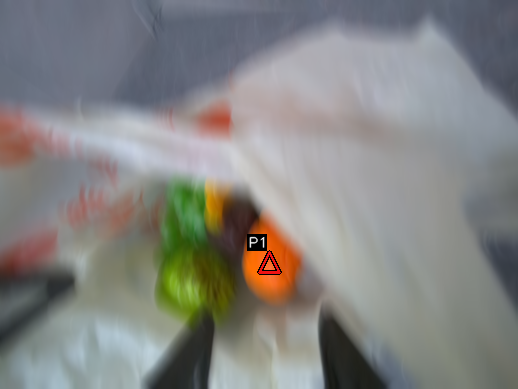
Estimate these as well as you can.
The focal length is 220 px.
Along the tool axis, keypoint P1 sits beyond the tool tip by 75 millimeters.
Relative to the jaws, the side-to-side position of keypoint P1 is 3 millimeters to the right.
